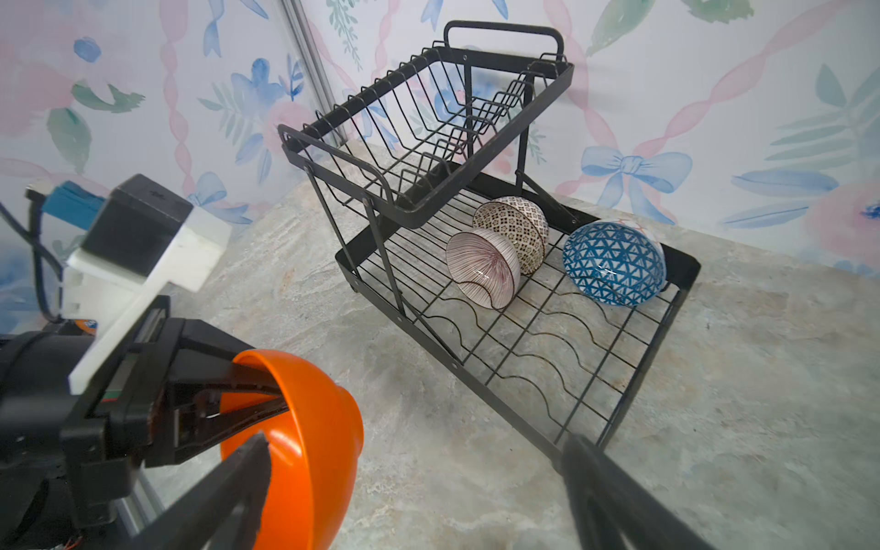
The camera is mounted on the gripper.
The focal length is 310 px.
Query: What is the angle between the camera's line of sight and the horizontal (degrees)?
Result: 52°
